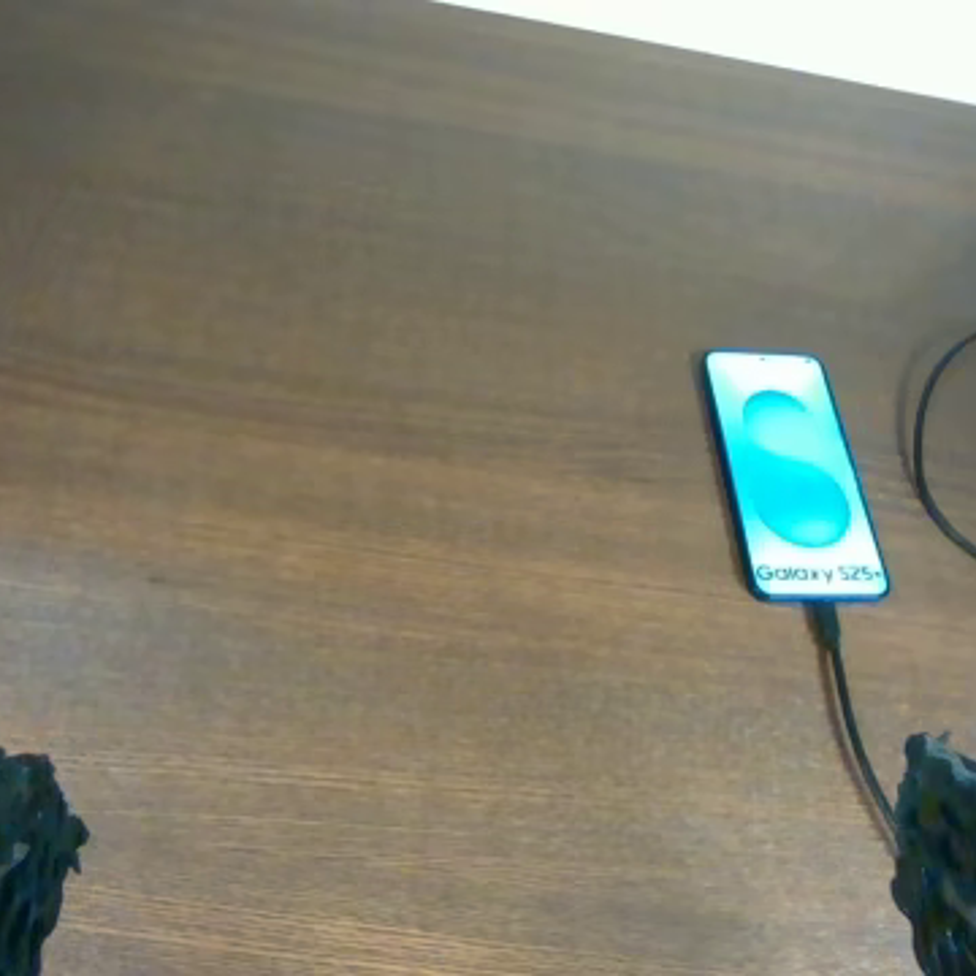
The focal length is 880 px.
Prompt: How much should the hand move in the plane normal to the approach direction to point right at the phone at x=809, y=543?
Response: 16.6 centimetres to the right, then 15.5 centimetres down

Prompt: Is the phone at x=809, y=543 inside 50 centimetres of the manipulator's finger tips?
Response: Yep

